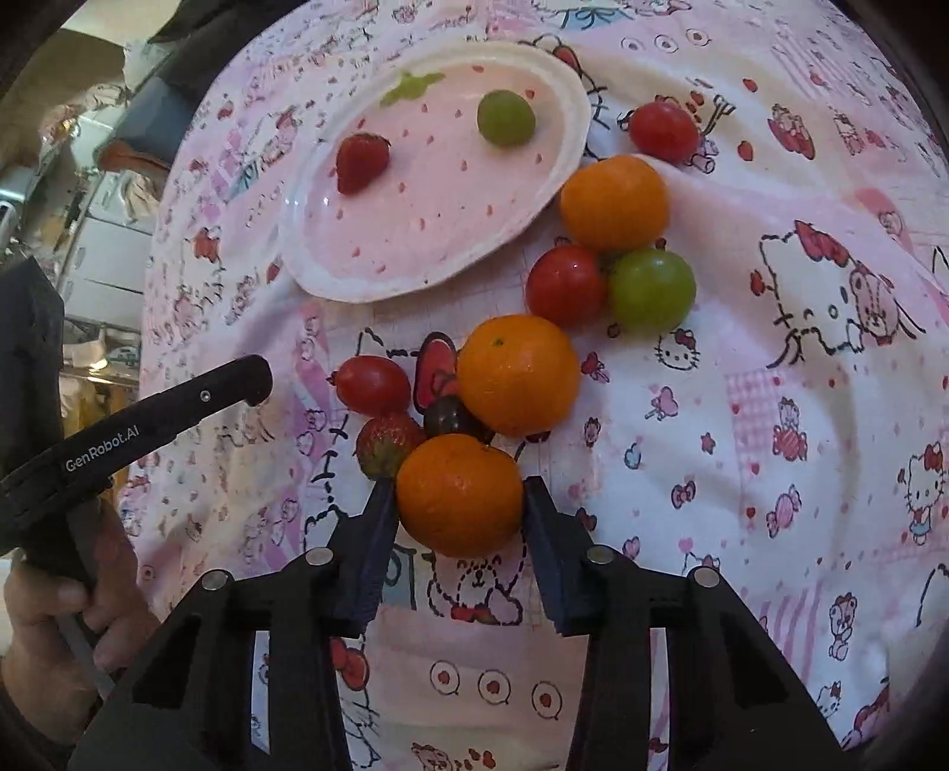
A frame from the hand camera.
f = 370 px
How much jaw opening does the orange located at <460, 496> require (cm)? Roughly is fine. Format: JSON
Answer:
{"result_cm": 4}
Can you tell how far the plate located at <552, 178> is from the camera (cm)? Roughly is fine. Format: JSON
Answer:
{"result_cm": 13}
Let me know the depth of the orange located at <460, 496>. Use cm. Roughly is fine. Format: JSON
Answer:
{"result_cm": 10}
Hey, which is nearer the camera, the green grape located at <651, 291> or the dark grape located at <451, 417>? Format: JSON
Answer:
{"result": "green grape"}
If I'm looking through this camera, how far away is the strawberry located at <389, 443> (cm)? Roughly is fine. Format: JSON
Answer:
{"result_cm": 14}
